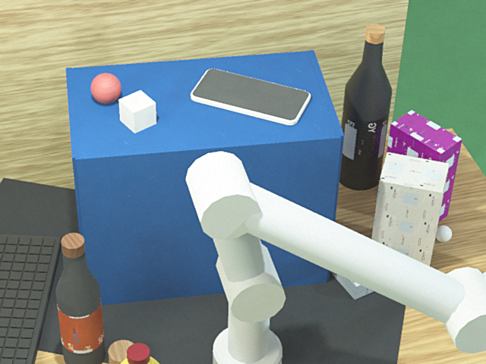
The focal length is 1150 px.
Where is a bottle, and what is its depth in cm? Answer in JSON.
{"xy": [79, 306], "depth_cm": 155.1}
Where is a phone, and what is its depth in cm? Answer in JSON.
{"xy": [250, 96], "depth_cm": 164.3}
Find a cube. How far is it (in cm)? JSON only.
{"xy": [137, 111], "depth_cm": 156.8}
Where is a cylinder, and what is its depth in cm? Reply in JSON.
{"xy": [118, 351], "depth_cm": 163.2}
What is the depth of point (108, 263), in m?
1.681
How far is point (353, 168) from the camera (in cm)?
191.9
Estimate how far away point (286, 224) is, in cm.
141.3
